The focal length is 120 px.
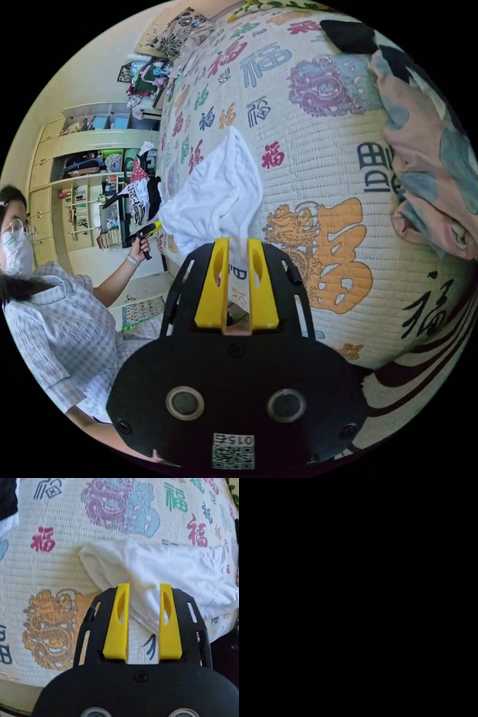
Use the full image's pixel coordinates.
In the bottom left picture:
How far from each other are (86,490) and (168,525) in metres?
0.193

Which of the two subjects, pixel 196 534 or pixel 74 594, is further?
pixel 196 534

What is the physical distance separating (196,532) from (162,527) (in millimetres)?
132

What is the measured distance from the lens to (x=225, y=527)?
13.14 inches

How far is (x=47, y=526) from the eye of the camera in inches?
6.40

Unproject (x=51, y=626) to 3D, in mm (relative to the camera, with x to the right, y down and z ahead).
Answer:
(-117, 51, 192)

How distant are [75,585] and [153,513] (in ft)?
0.714

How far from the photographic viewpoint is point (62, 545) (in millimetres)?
177

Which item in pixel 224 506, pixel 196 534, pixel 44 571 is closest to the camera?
pixel 44 571

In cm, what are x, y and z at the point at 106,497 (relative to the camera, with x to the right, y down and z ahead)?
(-3.3, -18.4, 18.0)

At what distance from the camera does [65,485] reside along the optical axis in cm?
15.1

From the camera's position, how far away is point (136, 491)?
195mm

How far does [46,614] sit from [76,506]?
186mm

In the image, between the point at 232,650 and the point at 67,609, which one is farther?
the point at 232,650

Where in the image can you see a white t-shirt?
[159, 572]

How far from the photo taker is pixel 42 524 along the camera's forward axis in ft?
0.520

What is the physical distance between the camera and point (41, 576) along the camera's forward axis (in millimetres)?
176

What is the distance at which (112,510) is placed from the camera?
0.619ft
